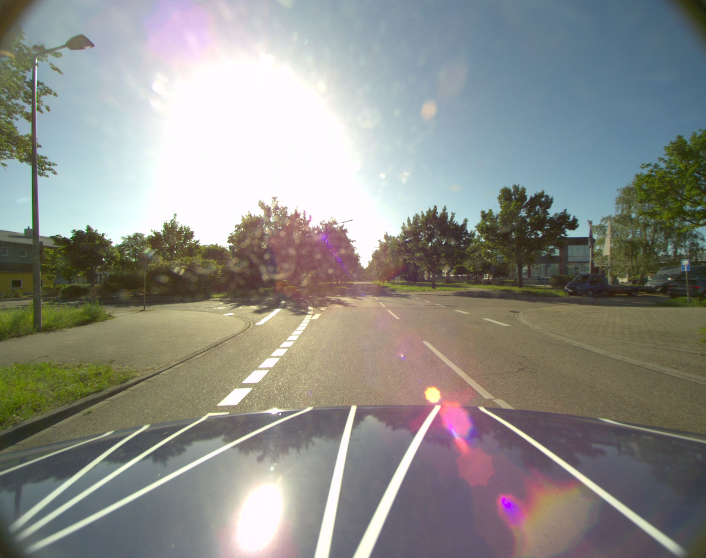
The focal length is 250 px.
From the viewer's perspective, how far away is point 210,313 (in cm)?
1351

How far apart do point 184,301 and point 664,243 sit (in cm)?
4847

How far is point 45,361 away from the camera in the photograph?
17.3 ft

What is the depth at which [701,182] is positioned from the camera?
560 inches

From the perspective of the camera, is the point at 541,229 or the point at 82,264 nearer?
the point at 82,264

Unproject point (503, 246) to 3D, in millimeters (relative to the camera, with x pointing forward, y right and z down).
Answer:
(28153, 16946, -4022)

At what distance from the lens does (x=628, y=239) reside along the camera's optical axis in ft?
95.4

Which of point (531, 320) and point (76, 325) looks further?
point (531, 320)

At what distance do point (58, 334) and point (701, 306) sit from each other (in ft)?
89.1

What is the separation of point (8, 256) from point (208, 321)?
45.0 meters

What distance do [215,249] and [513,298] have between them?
41.6 m

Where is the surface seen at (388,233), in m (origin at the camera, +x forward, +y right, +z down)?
(65.84, 9.07, -12.81)

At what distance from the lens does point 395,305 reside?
54.1ft

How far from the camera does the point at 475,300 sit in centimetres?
2044

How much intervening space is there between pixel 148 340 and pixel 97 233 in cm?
2403

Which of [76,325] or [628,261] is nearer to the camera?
[76,325]

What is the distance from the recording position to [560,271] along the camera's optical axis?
1853 inches

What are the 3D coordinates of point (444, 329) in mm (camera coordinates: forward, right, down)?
(8505, 3094, 1639)

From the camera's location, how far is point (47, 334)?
297 inches

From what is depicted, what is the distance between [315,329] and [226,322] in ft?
14.1

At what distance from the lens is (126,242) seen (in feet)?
134

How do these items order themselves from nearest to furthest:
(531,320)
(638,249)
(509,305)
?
(531,320) → (509,305) → (638,249)

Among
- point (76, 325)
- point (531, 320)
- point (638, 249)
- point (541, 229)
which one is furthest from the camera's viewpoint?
point (638, 249)
